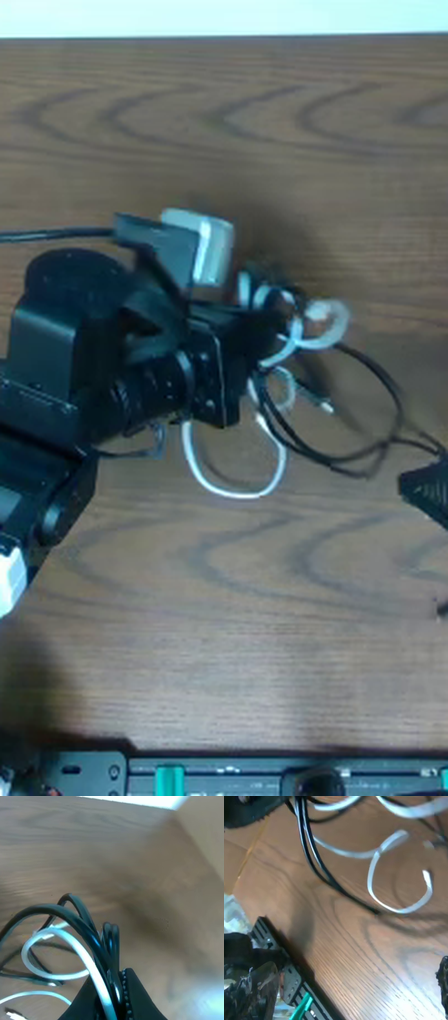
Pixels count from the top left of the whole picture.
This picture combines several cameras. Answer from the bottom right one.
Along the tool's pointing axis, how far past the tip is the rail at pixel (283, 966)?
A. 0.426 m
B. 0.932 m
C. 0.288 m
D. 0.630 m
C. 0.288 m

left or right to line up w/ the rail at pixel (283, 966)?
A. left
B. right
A. left

